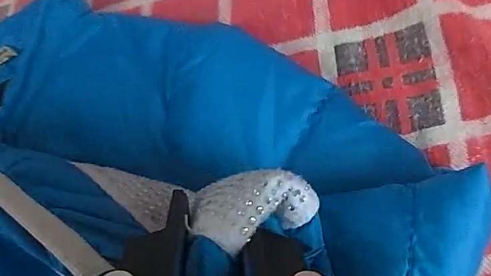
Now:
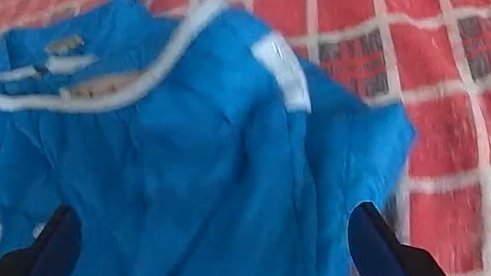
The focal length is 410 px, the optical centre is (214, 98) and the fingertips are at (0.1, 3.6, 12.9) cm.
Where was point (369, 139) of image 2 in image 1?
[439, 232]
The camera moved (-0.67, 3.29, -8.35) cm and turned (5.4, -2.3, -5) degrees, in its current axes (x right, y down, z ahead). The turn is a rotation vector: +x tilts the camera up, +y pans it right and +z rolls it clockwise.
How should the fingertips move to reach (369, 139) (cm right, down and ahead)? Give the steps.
In image 1: (439, 232)
Lens distortion: too large to triangulate
Estimated depth ≈ 16.4 cm
Right of the camera ≈ 6.5 cm
Down from the camera ≈ 1.8 cm
Offset = (right, down, depth) − fingertips = (6.5, 1.8, 16.4) − (0.1, 3.6, 12.9) = (6.4, -1.8, 3.5) cm
Is that point where the fingertips would close? no
